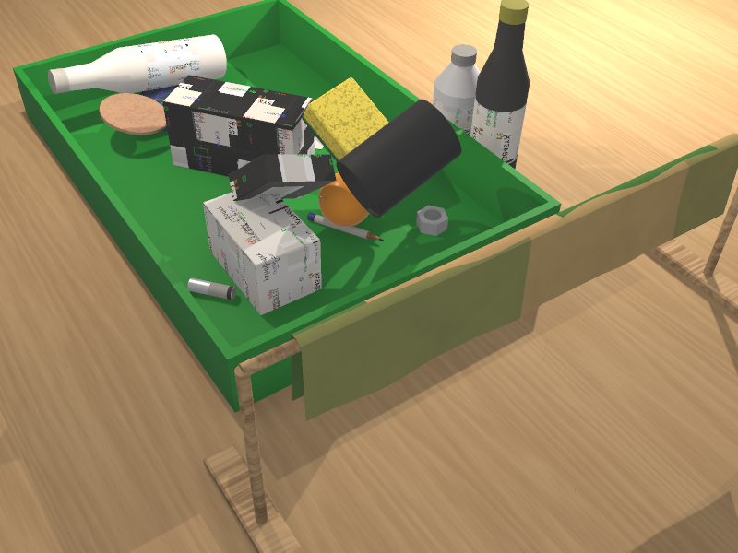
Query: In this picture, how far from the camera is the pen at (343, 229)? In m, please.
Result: 0.955 m.
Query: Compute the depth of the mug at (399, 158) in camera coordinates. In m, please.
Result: 0.847 m.
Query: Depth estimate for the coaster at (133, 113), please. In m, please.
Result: 1.060 m.
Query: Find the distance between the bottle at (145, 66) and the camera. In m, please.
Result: 1.088 m.
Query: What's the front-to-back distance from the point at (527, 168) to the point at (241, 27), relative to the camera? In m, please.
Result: 0.164 m.
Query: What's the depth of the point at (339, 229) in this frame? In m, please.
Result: 0.958 m.
